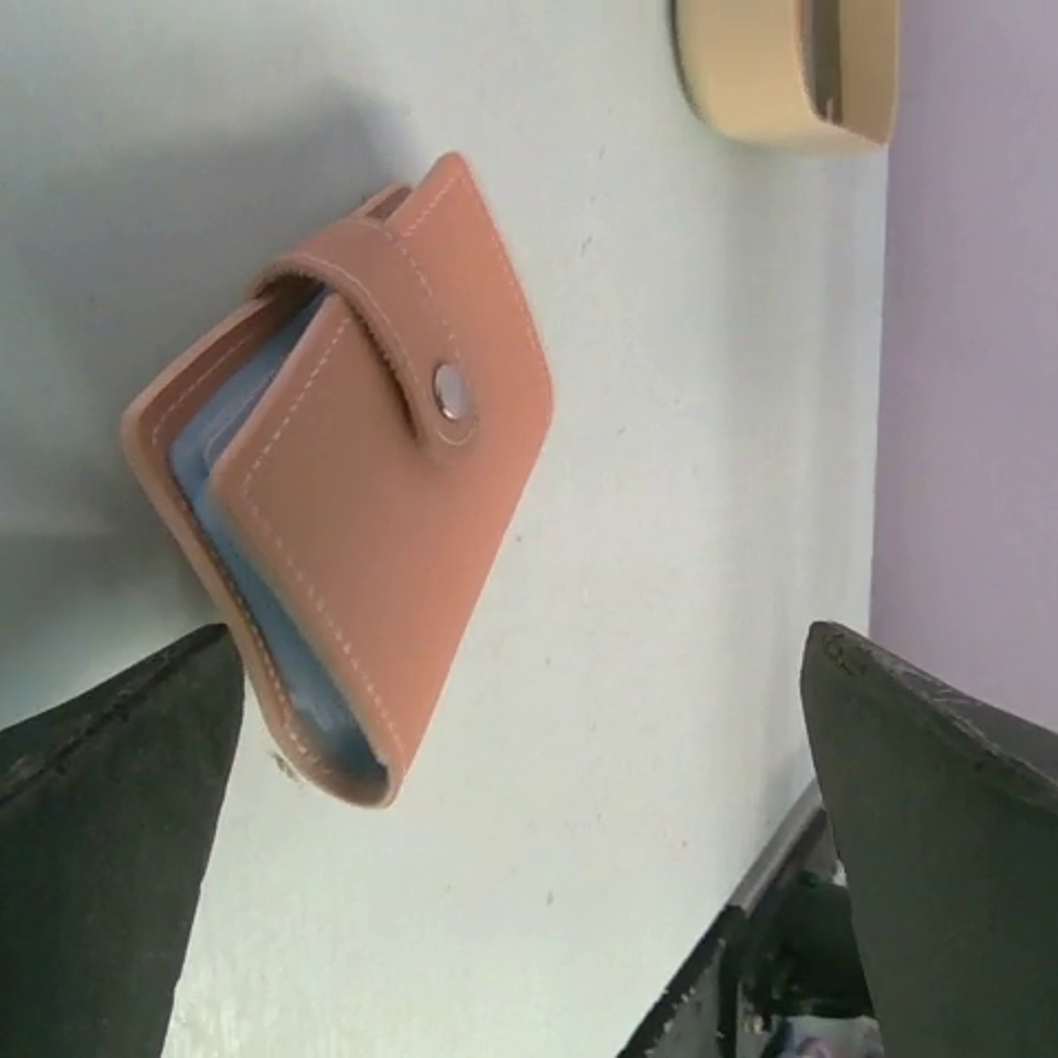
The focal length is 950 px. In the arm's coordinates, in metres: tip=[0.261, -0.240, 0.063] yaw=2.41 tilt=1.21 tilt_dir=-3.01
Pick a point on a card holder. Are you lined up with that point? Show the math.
Card holder: pixel (336, 435)
Where the gripper would land if it went straight down: (411, 633)
Offset right in the picture ≈ -0.017 m
Offset up in the picture ≈ 0.033 m
Picture right, in the arm's axes = (cos(yaw), sin(yaw)) = (cos(2.41), sin(2.41)) = (-0.744, 0.668)
Picture up, in the arm's axes = (-sin(yaw), cos(yaw)) = (-0.668, -0.744)
Move = offset right * picture right + offset up * picture up = -0.017 * (-0.744, 0.668) + 0.033 * (-0.668, -0.744) = (-0.009, -0.036) m
Target = tip + move = (0.261, -0.240) + (-0.009, -0.036) = (0.252, -0.276) m
Length of the move = sqrt((-0.009)^2 + (-0.036)^2) = 0.037 m
Lined up (within 0.02 m)? 0.037 >= 0.02, so no
